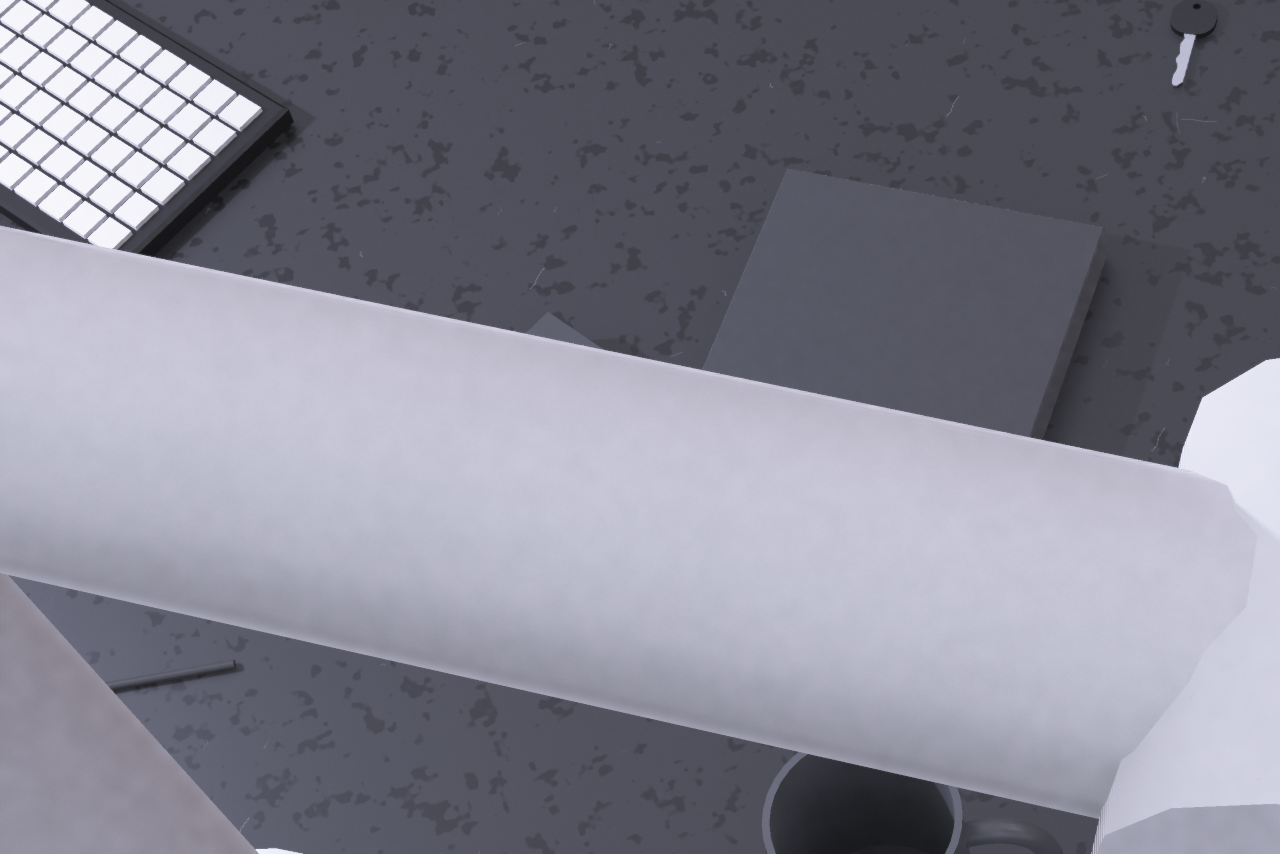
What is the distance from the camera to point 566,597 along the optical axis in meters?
0.636

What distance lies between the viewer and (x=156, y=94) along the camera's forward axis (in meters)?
1.544

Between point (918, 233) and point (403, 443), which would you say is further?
point (918, 233)

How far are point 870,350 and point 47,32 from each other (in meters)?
0.502

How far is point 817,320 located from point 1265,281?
20.9 cm

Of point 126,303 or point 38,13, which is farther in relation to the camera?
point 38,13

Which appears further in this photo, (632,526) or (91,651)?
(91,651)

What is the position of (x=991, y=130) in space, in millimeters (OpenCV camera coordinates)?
(172, -145, 1456)

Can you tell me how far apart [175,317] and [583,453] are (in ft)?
0.320

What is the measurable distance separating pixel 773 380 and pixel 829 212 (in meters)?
0.099

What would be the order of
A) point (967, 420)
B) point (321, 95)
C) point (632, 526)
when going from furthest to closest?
point (321, 95), point (967, 420), point (632, 526)

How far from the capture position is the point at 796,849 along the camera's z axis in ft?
3.960

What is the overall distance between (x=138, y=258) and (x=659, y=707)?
0.520 ft

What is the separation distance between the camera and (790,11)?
59.91 inches

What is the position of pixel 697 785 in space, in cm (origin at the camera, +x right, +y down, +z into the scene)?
(2.5, 15.5, 128.2)

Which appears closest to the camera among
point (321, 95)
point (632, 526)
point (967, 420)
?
point (632, 526)

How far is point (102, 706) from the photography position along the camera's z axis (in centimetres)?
87.1

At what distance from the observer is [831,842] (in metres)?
1.232

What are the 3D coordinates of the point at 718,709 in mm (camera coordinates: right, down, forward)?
(17, 61, 645)

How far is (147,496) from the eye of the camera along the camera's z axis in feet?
2.131

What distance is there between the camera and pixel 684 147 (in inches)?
58.39

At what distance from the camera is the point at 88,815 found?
0.863 metres

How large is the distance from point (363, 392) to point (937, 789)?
1.895 ft
